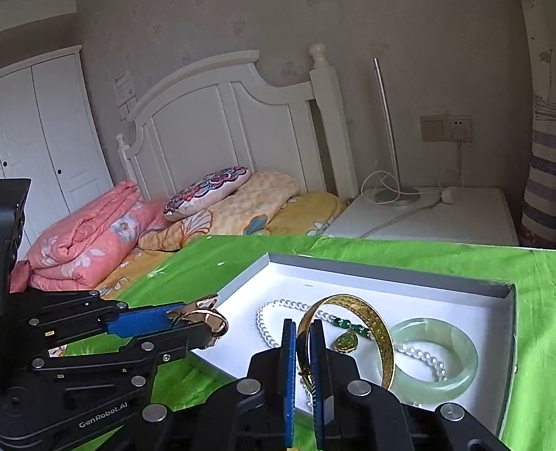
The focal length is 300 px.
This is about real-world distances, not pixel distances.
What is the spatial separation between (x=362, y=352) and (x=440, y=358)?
67 mm

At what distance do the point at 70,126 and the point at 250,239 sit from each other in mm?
2184

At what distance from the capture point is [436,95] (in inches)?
31.53

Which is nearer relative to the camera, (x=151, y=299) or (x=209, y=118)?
(x=151, y=299)

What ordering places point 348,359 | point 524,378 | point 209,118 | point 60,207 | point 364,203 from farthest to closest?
point 60,207
point 209,118
point 364,203
point 524,378
point 348,359

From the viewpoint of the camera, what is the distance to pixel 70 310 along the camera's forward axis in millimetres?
151

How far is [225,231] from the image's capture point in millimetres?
923

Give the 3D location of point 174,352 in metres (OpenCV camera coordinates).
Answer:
(-0.060, 0.070, 0.151)

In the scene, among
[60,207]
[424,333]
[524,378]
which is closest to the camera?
[524,378]

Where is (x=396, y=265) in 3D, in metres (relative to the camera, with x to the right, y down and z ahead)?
(0.141, 0.046, 0.333)

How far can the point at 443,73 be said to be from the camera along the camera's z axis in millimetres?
754

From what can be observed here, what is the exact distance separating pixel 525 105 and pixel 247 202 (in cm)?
99.5

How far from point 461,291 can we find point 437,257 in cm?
9.0

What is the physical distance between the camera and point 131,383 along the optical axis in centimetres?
11.0

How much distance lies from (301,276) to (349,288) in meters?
0.06

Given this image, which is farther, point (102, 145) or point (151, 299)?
point (102, 145)

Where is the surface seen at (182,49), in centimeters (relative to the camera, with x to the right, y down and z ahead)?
(-48.7, -88.7, 125.3)

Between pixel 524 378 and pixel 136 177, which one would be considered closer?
pixel 524 378

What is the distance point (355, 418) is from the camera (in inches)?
2.45

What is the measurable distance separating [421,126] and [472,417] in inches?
39.47

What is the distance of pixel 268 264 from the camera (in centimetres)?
38.1

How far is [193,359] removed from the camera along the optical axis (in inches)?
9.70

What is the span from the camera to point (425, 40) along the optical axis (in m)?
0.73
